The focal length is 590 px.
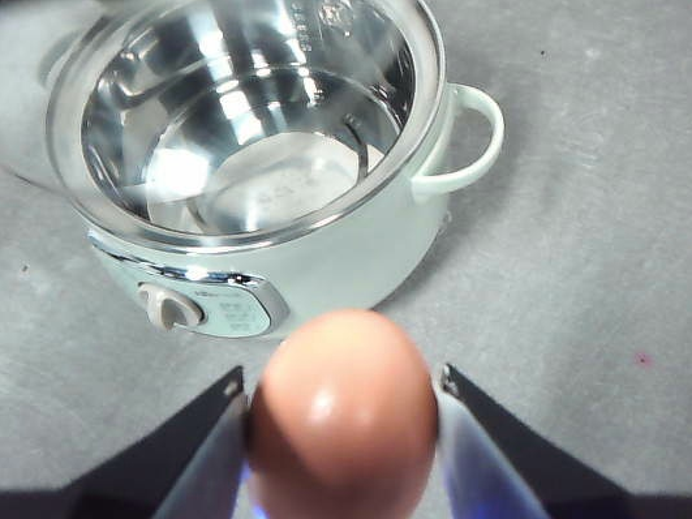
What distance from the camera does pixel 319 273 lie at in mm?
321

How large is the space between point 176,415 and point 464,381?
0.056 meters

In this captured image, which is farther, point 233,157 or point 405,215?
point 233,157

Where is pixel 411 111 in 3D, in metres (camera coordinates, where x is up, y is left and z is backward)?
(0.083, -0.036, -0.330)

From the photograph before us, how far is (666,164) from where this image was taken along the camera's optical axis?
44.0 centimetres

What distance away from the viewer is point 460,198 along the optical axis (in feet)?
1.476

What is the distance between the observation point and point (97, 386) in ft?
1.347

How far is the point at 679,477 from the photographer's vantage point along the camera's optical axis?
13.34 inches

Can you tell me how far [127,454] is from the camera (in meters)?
0.089

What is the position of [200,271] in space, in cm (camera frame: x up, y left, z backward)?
(-0.6, 7.6, -30.4)

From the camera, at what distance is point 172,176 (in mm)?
443

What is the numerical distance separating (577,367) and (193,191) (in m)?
0.298

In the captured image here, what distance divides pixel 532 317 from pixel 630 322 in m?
0.061

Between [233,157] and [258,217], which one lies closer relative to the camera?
[258,217]

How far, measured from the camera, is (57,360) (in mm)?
424

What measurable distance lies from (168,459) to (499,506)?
0.051 meters

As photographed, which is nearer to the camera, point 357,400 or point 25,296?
point 357,400
